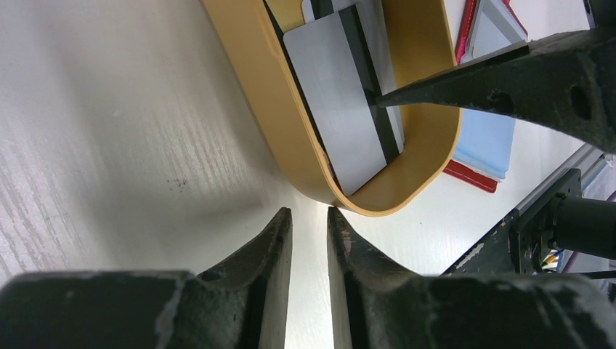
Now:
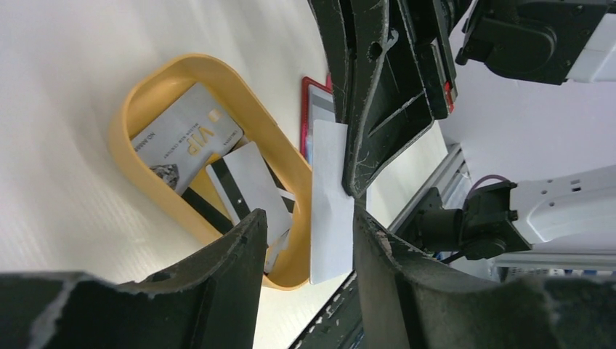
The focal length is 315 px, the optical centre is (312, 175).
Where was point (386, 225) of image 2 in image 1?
[515, 202]
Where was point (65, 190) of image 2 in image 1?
[152, 37]
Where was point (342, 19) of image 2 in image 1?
out of view
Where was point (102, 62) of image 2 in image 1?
out of view
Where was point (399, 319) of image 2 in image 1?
on the gripper
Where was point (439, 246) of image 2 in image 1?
[579, 244]
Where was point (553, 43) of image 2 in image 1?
moved
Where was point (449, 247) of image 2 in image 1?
[595, 250]
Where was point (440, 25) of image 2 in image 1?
out of view
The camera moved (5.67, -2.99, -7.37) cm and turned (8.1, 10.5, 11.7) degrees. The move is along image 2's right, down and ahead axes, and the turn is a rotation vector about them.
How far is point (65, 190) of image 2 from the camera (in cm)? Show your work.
Same point in image 1: (152, 37)
Lens distortion: small
Corrected for the turn = (152, 37) rotated by (-8.1, -10.5, -11.7) degrees = (58, 117)
Parallax in y = 117 − 190 = -73 px
Pixels from centre = 117 − 175 = -58 px
Depth = (focal length × move down − pixels from centre × move ahead) / parallax = (315 × (-2.99) − (-58) × (-7.37)) / (-73) = (-941.85 − 427.46) / (-73) = -1369.31 / (-73) = 18.8 cm
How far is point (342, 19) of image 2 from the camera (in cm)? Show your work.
Same point in image 1: out of view, so can't triangulate
Depth by eye ≈ 17.7 cm
